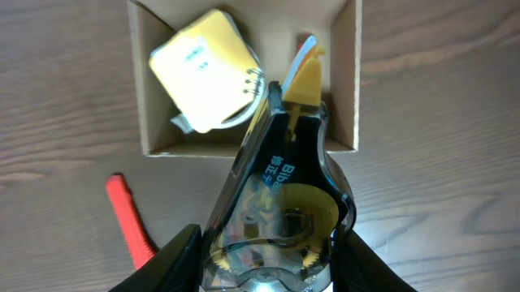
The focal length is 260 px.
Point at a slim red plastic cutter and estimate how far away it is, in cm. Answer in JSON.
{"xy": [126, 214], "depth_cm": 34.2}
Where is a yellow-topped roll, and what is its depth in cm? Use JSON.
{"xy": [204, 65], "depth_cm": 21.9}
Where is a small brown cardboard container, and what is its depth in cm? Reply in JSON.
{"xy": [348, 90], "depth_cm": 23.7}
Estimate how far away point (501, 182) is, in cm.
32.2
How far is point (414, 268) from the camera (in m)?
0.343
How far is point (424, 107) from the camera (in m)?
0.314
